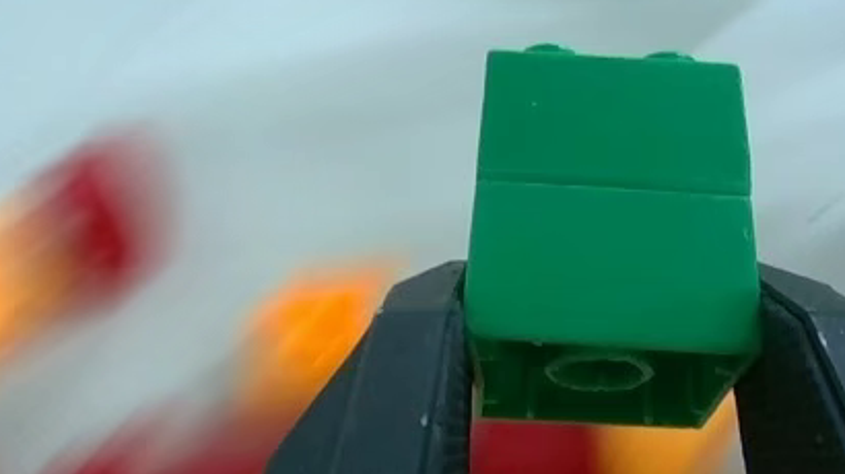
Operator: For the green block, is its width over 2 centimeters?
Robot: yes
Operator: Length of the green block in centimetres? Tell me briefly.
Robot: I make the green block about 4.8 centimeters.
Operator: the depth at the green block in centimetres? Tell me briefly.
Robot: 9.4 centimeters.
